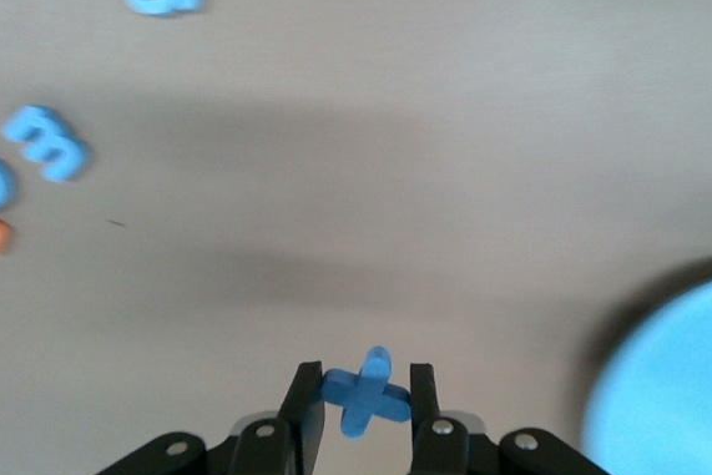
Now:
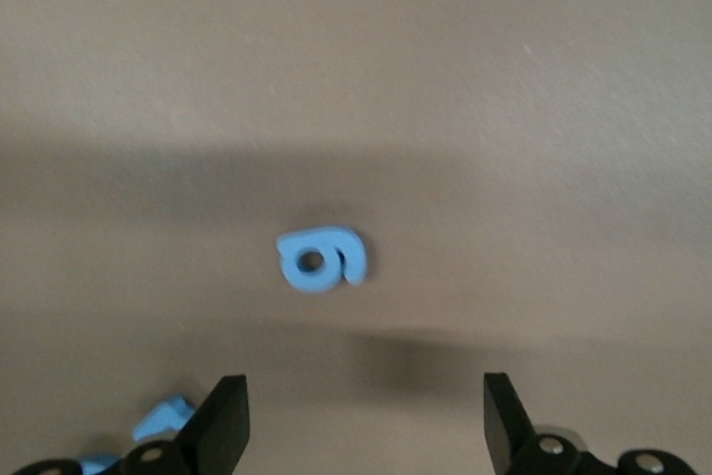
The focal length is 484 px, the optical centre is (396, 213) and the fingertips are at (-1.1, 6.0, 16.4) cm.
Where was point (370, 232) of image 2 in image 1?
out of view
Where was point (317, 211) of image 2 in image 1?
out of view
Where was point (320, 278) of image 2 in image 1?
[161, 4]
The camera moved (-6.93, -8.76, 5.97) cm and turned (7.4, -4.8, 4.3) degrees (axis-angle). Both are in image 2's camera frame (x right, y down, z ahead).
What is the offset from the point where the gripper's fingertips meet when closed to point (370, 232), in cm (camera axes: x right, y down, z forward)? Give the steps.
Match in image 1: out of view, so can't triangulate
Depth ≈ 19.2 cm
Right of the camera = (x - centre x) · depth / focal length = (370 - 396) · 19.2 / 484 = -1.0 cm
Down from the camera = (y - centre y) · depth / focal length = (232 - 213) · 19.2 / 484 = 0.8 cm
Offset = (right, down, depth) - fingertips = (-1.0, 0.8, 19.2) - (-1.1, 6.0, 16.4) = (0.1, -5.2, 2.8) cm
Is that point where the fingertips would close? no
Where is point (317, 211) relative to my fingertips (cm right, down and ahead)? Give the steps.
Match in image 1: out of view, so can't triangulate
Depth ≈ 19.3 cm
Right of the camera = (x - centre x) · depth / focal length = (317 - 396) · 19.3 / 484 = -3.2 cm
Down from the camera = (y - centre y) · depth / focal length = (211 - 213) · 19.3 / 484 = -0.1 cm
Offset = (right, down, depth) - fingertips = (-3.2, -0.1, 19.3) - (-1.1, 6.0, 16.4) = (-2.1, -6.1, 2.9) cm
Is that point where the fingertips would close? no
